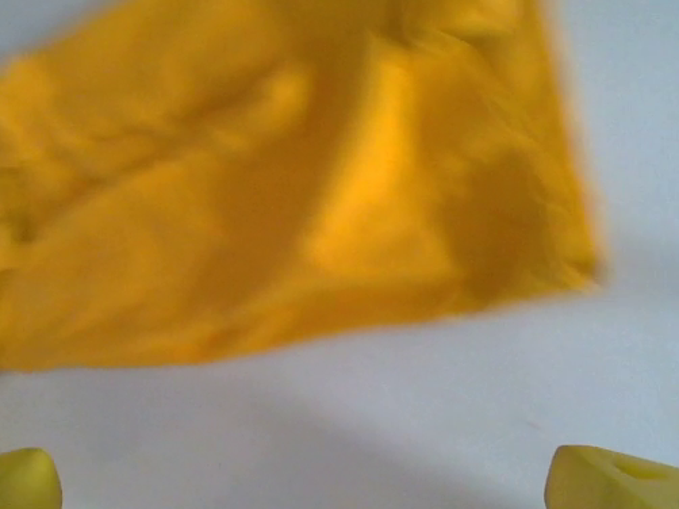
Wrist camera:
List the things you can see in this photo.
A crumpled orange-yellow cloth on a pale surface and two yellowish gripper fingertips are in view.

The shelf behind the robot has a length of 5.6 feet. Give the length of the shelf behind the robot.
The shelf behind the robot is 5.6 feet long.

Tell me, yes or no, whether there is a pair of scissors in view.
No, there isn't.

By how much should the gripper move forward to bring its tips level with the spot at (264, 183)? A rough figure will do. Say it as you would aloud.
twenty centimetres

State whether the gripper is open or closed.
The gripper is open.

